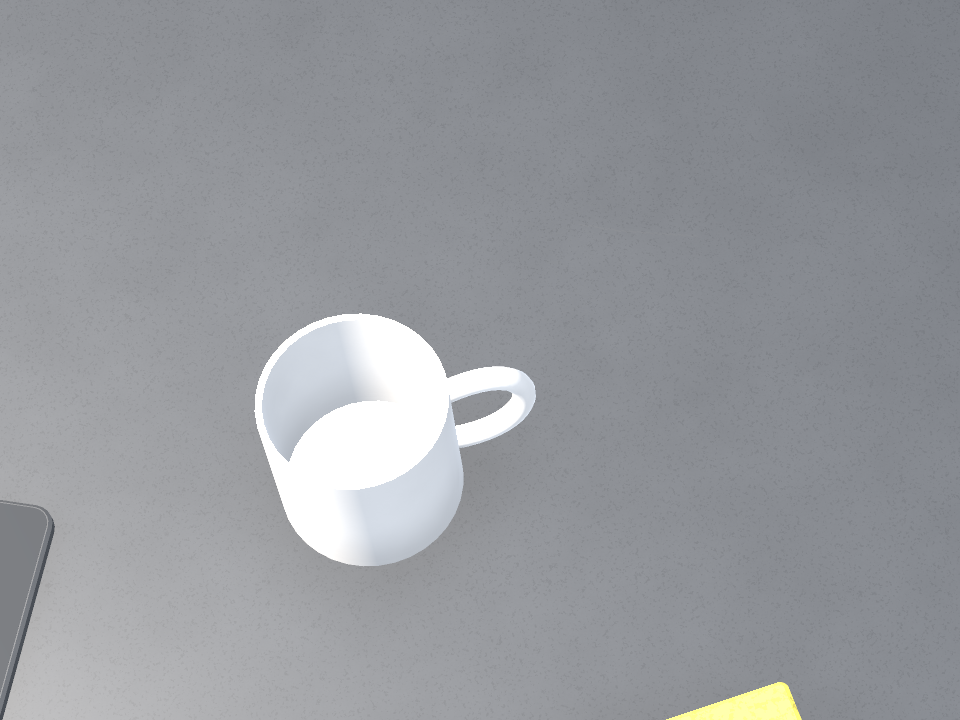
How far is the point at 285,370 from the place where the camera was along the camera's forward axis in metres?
1.14

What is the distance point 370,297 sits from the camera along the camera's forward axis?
4.044 feet

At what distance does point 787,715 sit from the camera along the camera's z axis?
1093 millimetres

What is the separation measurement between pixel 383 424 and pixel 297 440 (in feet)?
0.13

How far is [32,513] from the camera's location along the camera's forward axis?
118.7cm

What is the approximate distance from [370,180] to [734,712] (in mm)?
319

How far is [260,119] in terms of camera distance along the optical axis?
127.9 cm

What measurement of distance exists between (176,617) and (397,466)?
0.381 ft

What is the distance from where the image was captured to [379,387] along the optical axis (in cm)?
119.2

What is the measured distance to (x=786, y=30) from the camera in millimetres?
1281

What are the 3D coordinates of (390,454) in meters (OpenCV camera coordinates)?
(-0.039, 0.042, 1.192)

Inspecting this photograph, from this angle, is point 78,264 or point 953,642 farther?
point 78,264

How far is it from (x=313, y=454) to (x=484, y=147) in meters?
0.17

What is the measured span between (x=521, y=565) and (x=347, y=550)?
0.07 meters

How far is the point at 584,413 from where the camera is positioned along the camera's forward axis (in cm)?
119.9

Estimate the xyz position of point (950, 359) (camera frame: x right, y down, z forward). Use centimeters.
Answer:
(20.8, 0.0, 119.9)

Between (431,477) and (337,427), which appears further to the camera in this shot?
(337,427)

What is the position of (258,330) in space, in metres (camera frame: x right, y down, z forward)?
(-0.100, -0.013, 1.229)

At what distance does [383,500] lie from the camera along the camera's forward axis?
43.89 inches

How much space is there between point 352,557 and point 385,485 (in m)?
0.07
